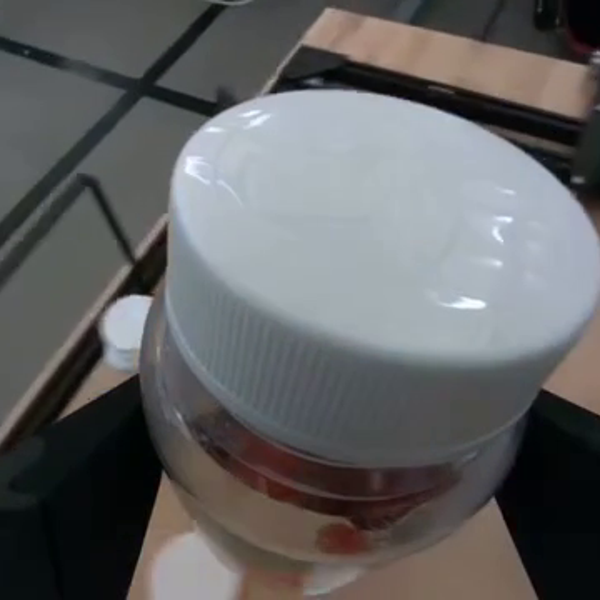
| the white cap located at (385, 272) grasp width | 5 centimeters |
